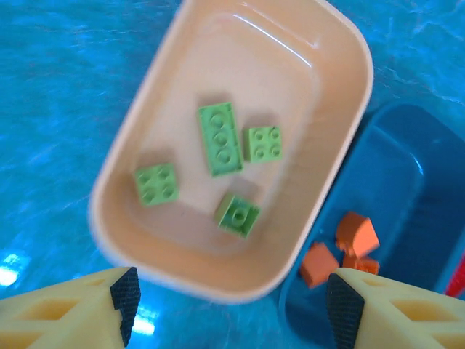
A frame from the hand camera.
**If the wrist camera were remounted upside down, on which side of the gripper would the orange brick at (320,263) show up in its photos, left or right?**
left

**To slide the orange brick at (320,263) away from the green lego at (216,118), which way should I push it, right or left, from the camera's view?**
right

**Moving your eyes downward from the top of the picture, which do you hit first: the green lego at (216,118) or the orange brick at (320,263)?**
the green lego

